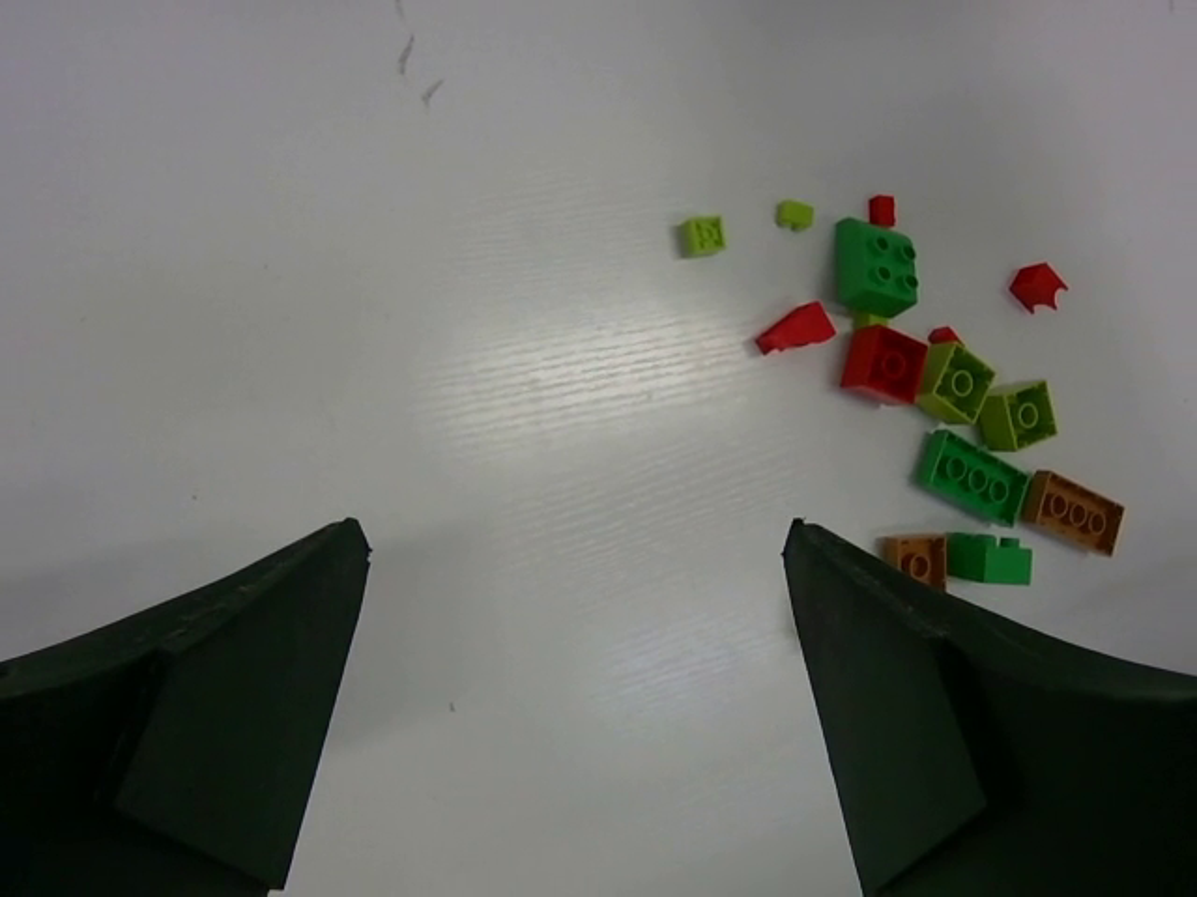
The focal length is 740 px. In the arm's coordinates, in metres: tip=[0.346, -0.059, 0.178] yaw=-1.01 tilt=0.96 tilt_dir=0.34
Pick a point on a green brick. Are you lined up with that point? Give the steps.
Green brick: at (1016, 412)
Spot straight below the gripper: (465, 515)
Offset right in the image ≈ 0.287 m
Offset up in the image ≈ 0.050 m
Image right, in the arm's axes = (cos(yaw), sin(yaw)) = (cos(-1.01), sin(-1.01)) = (0.532, -0.847)
Image up, in the arm's axes = (-sin(yaw), cos(yaw)) = (0.847, 0.532)
Move = offset right × image right + offset up × image up = 0.287 × (0.532, -0.847) + 0.050 × (0.847, 0.532) = (0.195, -0.216) m
New position = tip + move = (0.346, -0.059) + (0.195, -0.216) = (0.541, -0.275) m
Length of the move = √(0.195² + (-0.216)²) = 0.291 m
Lined up (within 0.02 m)? 0.291 ≥ 0.02, so no
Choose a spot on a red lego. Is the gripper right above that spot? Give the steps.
Red lego: at (887, 359)
Spot straight below the gripper: (465, 515)
Offset right in the image ≈ 0.206 m
Offset up in the image ≈ 0.075 m
Image right, in the arm's axes = (cos(yaw), sin(yaw)) = (cos(-1.01), sin(-1.01)) = (0.532, -0.847)
Image up, in the arm's axes = (-sin(yaw), cos(yaw)) = (0.847, 0.532)
Move = offset right × image right + offset up × image up = 0.206 × (0.532, -0.847) + 0.075 × (0.847, 0.532) = (0.173, -0.135) m
New position = tip + move = (0.346, -0.059) + (0.173, -0.135) = (0.519, -0.194) m
Length of the move = √(0.173² + (-0.135)²) = 0.219 m
Lined up (within 0.02 m)? 0.219 ≥ 0.02, so no
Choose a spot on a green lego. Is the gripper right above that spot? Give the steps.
Green lego: at (874, 256)
Spot straight below the gripper: (465, 515)
Offset right in the image ≈ 0.189 m
Offset up in the image ≈ 0.121 m
Image right, in the arm's axes = (cos(yaw), sin(yaw)) = (cos(-1.01), sin(-1.01)) = (0.532, -0.847)
Image up, in the arm's axes = (-sin(yaw), cos(yaw)) = (0.847, 0.532)
Move = offset right × image right + offset up × image up = 0.189 × (0.532, -0.847) + 0.121 × (0.847, 0.532) = (0.203, -0.096) m
New position = tip + move = (0.346, -0.059) + (0.203, -0.096) = (0.549, -0.155) m
Length of the move = √(0.203² + (-0.096)²) = 0.225 m
Lined up (within 0.02 m)? 0.225 ≥ 0.02, so no
